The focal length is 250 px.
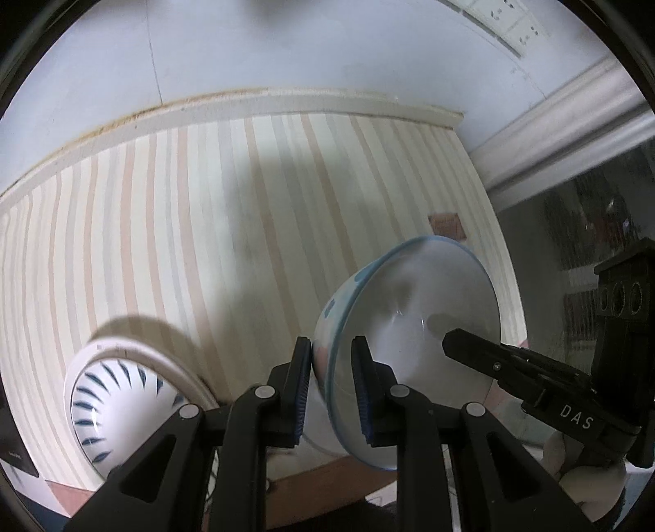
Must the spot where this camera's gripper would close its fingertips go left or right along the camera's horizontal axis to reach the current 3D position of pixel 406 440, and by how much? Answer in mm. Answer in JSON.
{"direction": "right", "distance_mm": 21}

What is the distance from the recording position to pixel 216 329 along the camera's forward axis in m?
0.243

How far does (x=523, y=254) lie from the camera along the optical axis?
50.4 cm

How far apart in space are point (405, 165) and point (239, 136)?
0.847 feet

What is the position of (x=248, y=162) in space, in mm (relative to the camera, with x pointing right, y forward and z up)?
(-104, 286, 148)

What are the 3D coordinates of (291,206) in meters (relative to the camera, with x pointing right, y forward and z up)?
(-0.046, 0.294, 0.085)

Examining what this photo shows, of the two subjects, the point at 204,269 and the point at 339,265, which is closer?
the point at 204,269

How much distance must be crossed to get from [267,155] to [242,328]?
0.220 m

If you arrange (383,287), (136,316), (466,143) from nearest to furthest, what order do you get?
(383,287) < (136,316) < (466,143)

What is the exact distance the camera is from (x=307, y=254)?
289 millimetres

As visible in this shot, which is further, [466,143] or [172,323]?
[466,143]

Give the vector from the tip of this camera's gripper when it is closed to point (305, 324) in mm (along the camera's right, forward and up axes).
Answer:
(-26, 143, -18)

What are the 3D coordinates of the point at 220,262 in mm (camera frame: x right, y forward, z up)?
(-119, 257, 17)

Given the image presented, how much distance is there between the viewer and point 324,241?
0.299 meters

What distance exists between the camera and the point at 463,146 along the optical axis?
462mm

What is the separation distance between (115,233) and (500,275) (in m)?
0.610

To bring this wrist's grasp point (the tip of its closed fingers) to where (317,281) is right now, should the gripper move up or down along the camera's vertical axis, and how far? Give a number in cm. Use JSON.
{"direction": "up", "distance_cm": 3.0}

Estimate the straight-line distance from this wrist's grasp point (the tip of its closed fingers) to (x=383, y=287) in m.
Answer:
0.045

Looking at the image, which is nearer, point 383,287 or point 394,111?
point 383,287

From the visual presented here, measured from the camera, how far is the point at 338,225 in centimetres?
30.8

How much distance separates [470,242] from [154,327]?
0.476m

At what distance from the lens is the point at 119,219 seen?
0.725 ft

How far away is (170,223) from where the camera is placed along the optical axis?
0.799ft

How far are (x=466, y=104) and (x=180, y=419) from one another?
609 millimetres

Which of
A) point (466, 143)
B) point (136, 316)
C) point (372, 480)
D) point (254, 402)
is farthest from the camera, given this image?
point (466, 143)

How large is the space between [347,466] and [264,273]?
26.3 cm

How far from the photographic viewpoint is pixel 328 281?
29.1 cm
